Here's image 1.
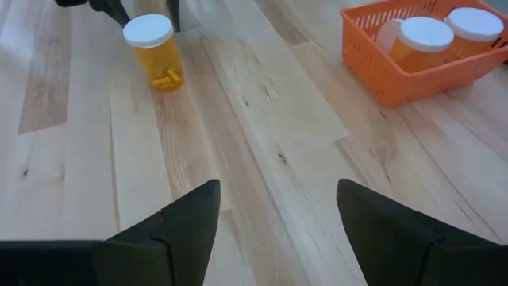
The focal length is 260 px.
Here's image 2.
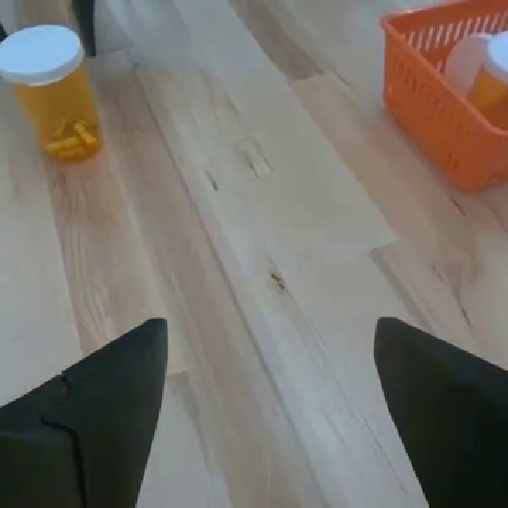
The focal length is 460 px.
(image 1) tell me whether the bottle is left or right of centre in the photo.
Left
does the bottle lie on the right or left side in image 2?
Left
